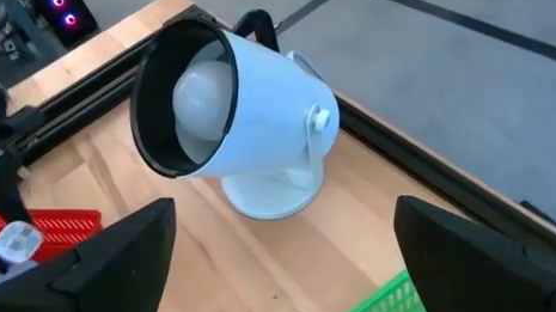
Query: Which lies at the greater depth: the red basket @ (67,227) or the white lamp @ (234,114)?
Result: the red basket
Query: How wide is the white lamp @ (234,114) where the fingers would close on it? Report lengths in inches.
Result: About 3.8 inches.
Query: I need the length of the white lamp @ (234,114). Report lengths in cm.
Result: I'd say 16.3 centimeters.
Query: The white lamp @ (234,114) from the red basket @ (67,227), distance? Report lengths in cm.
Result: I get 24.4 centimeters.
